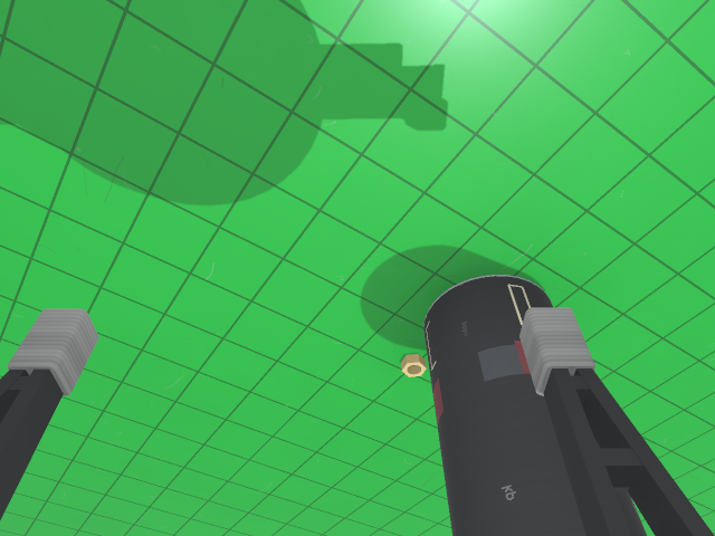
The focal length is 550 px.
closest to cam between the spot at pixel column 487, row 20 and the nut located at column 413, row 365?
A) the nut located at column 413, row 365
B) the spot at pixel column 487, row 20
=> B
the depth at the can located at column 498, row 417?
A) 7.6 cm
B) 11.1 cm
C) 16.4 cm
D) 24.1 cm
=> C
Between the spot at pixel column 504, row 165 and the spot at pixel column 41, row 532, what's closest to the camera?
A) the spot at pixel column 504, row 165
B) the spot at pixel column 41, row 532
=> A
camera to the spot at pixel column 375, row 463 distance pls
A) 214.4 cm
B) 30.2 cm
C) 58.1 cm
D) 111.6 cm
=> B
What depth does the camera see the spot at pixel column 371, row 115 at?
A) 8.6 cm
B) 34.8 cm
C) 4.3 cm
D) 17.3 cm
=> D
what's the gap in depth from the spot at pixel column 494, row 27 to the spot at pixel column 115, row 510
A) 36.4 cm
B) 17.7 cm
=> B
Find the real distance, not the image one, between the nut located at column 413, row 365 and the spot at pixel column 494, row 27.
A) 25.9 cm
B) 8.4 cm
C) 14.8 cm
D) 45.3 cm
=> C
